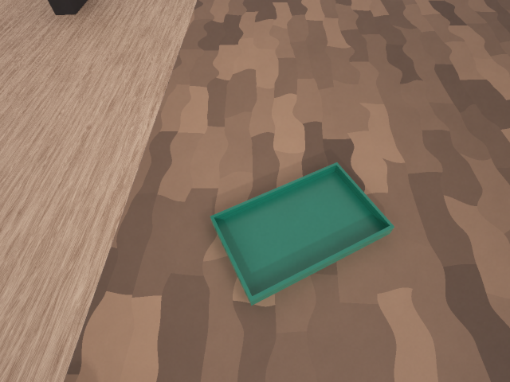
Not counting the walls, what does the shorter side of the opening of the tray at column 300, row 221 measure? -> 7.6 centimeters.
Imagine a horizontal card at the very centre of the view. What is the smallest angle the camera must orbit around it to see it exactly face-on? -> 36 deg.
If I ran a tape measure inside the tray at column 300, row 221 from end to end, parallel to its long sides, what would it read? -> 12.8 centimeters.
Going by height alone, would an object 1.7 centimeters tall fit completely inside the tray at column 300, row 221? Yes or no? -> No.
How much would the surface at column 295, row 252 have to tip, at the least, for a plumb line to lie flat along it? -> 90 deg.
